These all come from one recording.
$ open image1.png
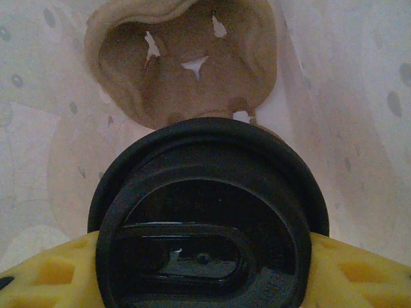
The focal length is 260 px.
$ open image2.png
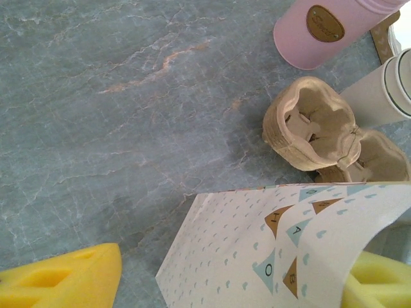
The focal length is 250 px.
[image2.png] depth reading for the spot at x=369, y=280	0.068 m.
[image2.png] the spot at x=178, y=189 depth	0.320 m.
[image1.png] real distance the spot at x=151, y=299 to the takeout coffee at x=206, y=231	0.029 m.
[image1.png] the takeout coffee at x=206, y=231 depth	0.077 m.
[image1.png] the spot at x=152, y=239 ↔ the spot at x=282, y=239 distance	0.040 m.
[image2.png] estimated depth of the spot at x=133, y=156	0.311 m.
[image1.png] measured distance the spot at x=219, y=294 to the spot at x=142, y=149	0.054 m.
